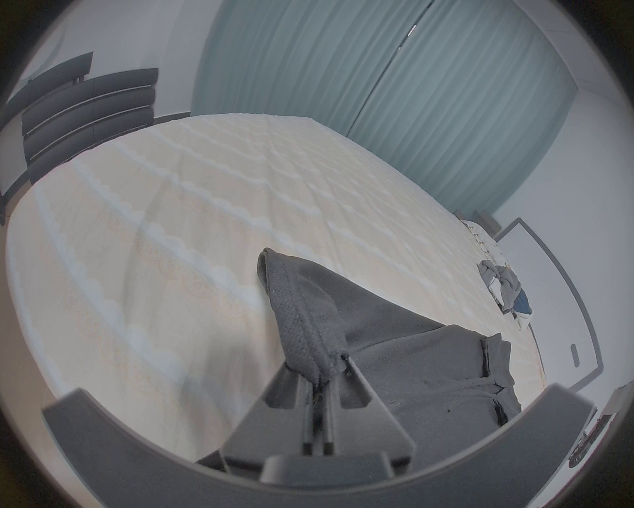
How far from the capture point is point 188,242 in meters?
0.13

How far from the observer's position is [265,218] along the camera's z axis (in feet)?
0.64

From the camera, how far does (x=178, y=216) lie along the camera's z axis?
0.463 ft

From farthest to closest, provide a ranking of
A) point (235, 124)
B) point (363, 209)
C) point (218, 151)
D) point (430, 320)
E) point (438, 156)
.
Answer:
point (438, 156)
point (235, 124)
point (363, 209)
point (218, 151)
point (430, 320)

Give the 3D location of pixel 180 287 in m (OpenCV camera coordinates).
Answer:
(-0.103, 0.025, 0.107)

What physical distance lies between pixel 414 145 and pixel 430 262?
136.7 cm

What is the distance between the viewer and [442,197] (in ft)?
4.53

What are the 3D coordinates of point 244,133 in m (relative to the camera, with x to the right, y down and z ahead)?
(-0.176, -0.294, 0.344)

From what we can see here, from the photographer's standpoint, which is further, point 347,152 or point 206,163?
point 347,152

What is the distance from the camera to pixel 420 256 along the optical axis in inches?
12.85

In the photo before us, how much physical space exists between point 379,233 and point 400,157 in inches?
54.38

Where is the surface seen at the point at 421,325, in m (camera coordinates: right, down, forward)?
(0.131, 0.089, 0.184)

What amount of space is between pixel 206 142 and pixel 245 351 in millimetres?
351

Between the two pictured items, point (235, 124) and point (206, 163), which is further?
point (235, 124)

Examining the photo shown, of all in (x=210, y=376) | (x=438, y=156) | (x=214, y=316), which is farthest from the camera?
(x=438, y=156)

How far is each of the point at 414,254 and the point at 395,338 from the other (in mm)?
216

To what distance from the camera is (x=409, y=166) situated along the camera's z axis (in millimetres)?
1287

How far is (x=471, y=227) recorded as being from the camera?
1.12 m

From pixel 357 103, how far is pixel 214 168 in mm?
1428

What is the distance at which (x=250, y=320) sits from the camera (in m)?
0.12

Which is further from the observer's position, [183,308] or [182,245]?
[182,245]

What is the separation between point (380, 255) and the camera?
0.26 metres

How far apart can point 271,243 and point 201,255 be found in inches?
2.75
